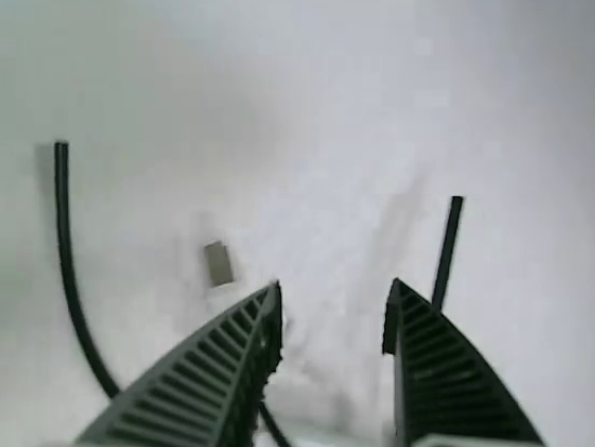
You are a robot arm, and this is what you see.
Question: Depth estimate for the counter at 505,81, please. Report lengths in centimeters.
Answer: 20.7 centimeters.

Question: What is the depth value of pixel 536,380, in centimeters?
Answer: 21.0 centimeters.

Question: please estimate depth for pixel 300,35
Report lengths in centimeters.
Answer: 18.5 centimeters.

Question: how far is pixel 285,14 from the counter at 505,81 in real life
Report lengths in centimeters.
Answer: 9.8 centimeters.

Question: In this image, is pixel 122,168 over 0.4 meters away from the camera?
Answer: No.

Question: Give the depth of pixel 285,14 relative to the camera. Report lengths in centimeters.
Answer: 18.3 centimeters.

